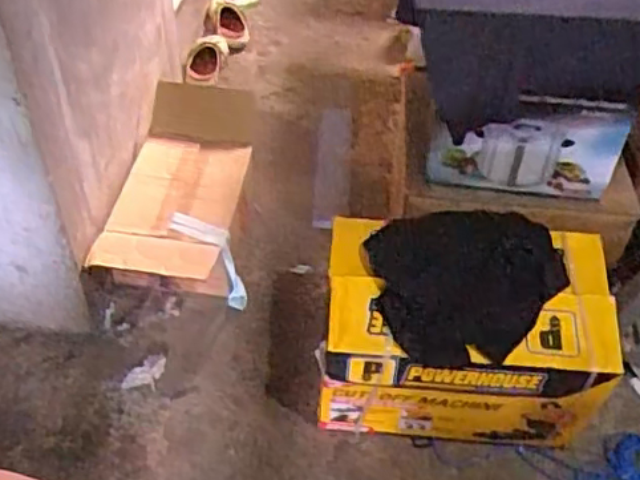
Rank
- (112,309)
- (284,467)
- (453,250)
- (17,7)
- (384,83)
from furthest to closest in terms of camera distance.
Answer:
(384,83)
(112,309)
(284,467)
(453,250)
(17,7)

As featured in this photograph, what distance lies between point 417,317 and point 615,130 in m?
0.689

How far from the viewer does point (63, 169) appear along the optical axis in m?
1.580

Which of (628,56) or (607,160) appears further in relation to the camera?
(607,160)

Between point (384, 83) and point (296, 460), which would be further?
point (384, 83)

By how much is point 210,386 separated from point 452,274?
0.686 meters

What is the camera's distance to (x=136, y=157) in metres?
2.019

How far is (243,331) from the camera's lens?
1899 millimetres

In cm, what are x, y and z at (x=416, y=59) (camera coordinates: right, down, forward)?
(30.9, -57.9, 240.0)

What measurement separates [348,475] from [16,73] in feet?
3.442

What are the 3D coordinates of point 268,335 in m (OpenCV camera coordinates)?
(-0.130, 0.243, 1.880)

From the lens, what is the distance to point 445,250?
4.884ft

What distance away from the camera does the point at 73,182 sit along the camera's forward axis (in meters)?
1.655

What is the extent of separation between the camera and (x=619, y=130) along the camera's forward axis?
5.577ft

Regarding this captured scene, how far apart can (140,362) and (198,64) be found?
1.251m

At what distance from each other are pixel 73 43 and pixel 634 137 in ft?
4.397

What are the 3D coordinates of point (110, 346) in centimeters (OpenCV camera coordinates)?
(-51.8, 26.3, 183.0)

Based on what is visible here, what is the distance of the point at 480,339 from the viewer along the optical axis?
1.385 metres

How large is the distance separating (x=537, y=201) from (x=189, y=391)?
945 millimetres

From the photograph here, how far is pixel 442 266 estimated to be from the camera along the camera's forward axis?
147.6cm

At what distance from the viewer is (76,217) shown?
167.3 cm

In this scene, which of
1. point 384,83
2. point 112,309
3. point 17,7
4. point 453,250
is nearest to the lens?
point 17,7
